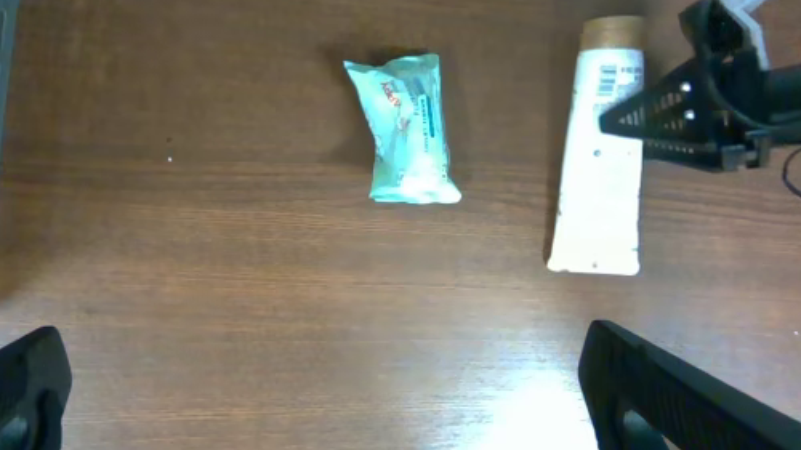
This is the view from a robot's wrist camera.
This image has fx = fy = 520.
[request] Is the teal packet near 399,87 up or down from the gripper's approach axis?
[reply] down
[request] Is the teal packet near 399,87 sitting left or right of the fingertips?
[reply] right
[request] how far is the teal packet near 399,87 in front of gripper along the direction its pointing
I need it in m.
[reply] 0.316 m
